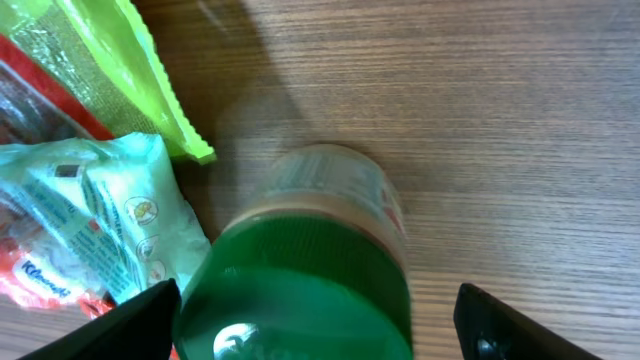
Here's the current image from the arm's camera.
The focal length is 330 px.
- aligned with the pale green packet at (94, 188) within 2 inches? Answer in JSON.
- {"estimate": false}
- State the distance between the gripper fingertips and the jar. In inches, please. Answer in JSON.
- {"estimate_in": 0.9}
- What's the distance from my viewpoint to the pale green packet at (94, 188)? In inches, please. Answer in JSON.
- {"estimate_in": 4.9}
